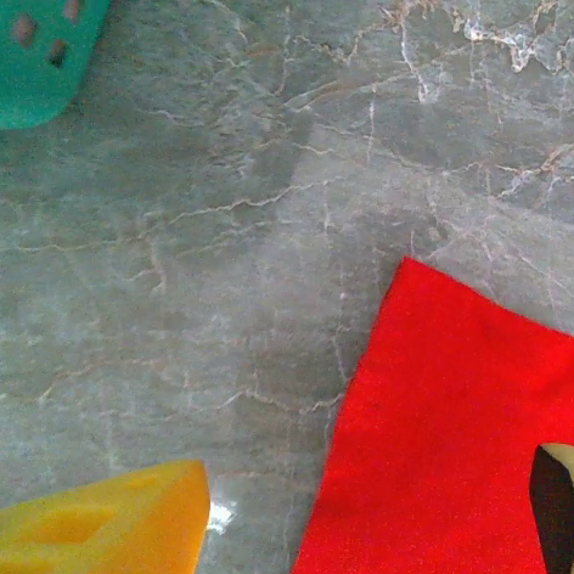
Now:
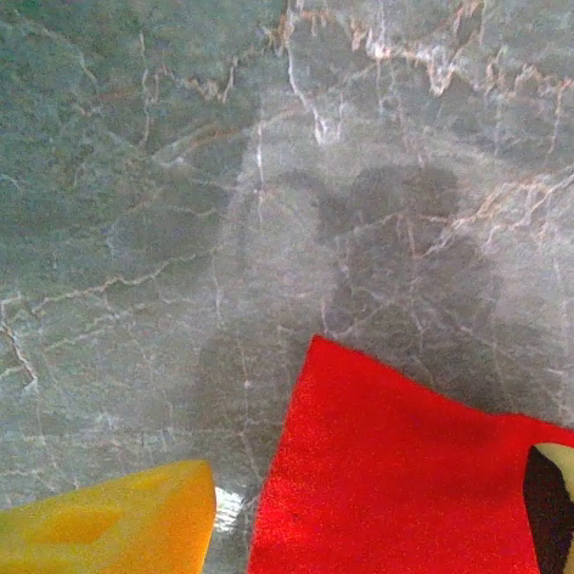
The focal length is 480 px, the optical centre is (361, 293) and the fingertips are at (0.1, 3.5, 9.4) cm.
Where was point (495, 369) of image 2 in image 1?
[548, 295]
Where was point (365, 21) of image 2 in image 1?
[465, 10]
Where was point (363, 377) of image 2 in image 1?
[441, 294]
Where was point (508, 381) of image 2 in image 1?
[559, 306]
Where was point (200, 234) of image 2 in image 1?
[317, 168]
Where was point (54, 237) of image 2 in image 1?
[196, 163]
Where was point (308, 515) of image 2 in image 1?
[386, 406]
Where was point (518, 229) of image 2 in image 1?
out of view
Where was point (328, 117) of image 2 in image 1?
[430, 82]
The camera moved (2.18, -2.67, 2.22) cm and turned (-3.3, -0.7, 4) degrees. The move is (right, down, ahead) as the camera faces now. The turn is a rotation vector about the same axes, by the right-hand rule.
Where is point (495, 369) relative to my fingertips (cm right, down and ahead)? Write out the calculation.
Match in image 1: (548, 295)
Lens distortion: small
With the camera's turn undone = (548, 295) rotated by (3.3, 0.7, -4) degrees = (554, 254)
Shift in y = 254 − 369 = -115 px
Pixels from centre = 254 − 293 = -39 px
Depth = (focal length × move down − pixels from centre × move ahead) / shift = (480 × (-2.67) − (-39) × 2.22) / (-115) = (-1281.6 − (-86.58)) / (-115) = -1195.02 / (-115) = 10.4 cm
Right of the camera = (x − centre x) × depth / focal length = (495 − 361) × 10.4 / 480 = 2.9 cm
Down from the camera = (y − centre y) × depth / focal length = (369 − 293) × 10.4 / 480 = 1.6 cm
From the fingertips = (right, down, depth) − fingertips = (2.9, 1.6, 10.4) − (0.1, 3.5, 9.4) = (2.8, -1.9, 1.0) cm
Between the fingers? no
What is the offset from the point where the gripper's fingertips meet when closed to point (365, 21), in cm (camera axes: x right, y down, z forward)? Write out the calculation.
Match in image 1: (465, 10)
Lens distortion: small
With the camera's turn undone = (465, 10) rotated by (3.3, 0.7, -4) degrees = (453, -37)
Shift in x = 453 − 365 = 88 px
Pixels from centre = 453 − 361 = 92 px
Depth = (focal length × move right − pixels from centre × move ahead) / shift = (480 × 2.18 − 92 × 2.22) / 88 = (1046.4 − 204.24) / 88 = 842.16 / 88 = 9.6 cm
Right of the camera = (x − centre x) × depth / focal length = (365 − 361) × 9.6 / 480 = 0.1 cm
Down from the camera = (y − centre y) × depth / focal length = (21 − 293) × 9.6 / 480 = -5.4 cm
From the fingertips = (right, down, depth) − fingertips = (0.1, -5.4, 9.6) − (0.1, 3.5, 9.4) = (0.0, -8.9, 0.2) cm
Between the fingers? no
